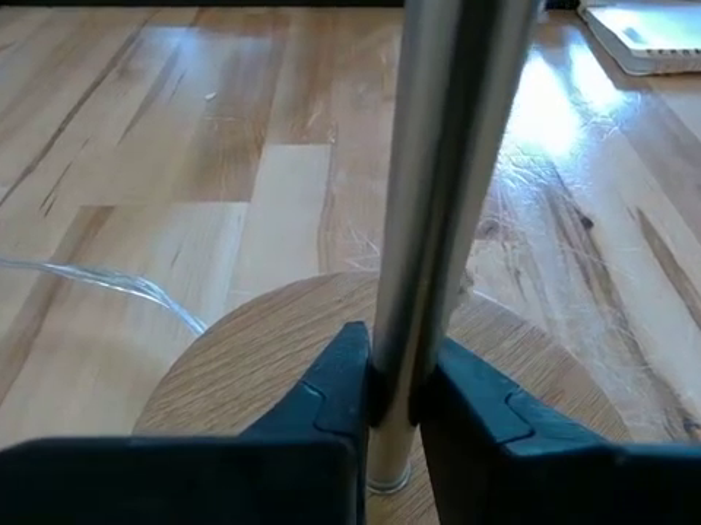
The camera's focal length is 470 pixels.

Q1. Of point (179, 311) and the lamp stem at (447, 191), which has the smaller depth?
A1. The lamp stem at (447, 191).

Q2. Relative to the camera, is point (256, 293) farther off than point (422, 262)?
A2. Yes.

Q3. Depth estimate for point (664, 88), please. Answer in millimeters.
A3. 333 mm.

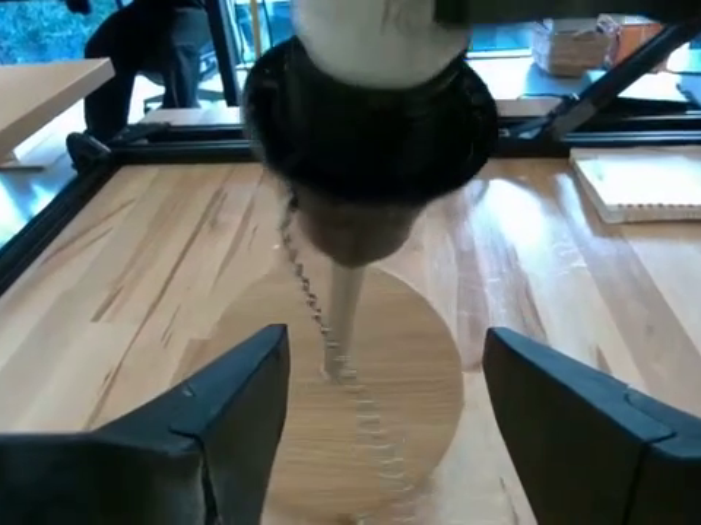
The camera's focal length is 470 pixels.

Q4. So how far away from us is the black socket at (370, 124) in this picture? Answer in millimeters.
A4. 117 mm.

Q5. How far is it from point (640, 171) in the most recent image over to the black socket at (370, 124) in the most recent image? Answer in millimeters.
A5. 454 mm.

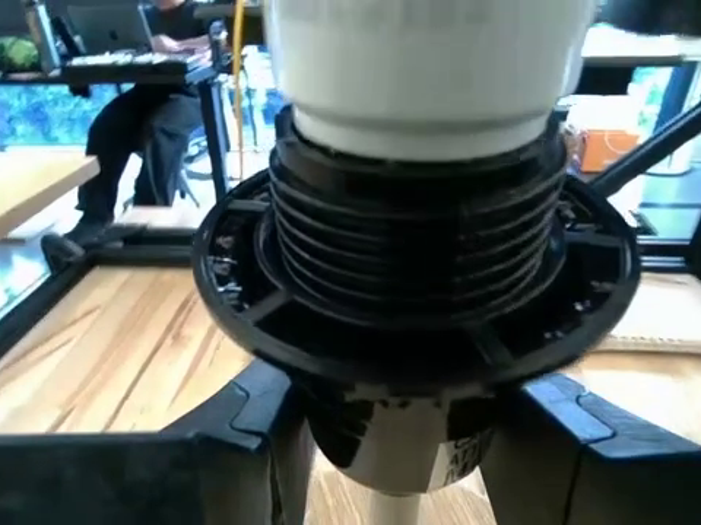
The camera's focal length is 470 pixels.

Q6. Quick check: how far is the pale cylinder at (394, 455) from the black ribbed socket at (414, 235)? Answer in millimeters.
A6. 41 mm.

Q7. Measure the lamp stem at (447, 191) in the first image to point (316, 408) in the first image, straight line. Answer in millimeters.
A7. 35 mm.

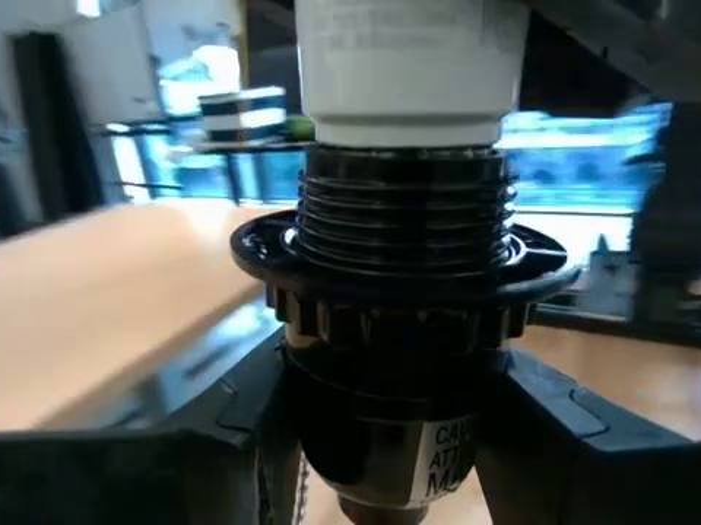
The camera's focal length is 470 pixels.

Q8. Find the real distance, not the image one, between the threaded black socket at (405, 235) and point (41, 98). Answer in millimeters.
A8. 4922 mm.

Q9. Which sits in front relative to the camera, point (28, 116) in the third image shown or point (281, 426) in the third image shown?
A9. Point (281, 426) in the third image shown.

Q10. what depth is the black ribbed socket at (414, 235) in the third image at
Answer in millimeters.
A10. 58 mm.

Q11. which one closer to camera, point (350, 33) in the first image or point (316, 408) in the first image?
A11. Point (316, 408) in the first image.

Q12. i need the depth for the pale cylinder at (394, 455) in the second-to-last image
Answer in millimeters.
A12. 78 mm.

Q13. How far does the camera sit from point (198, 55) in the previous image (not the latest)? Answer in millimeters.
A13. 1879 mm.

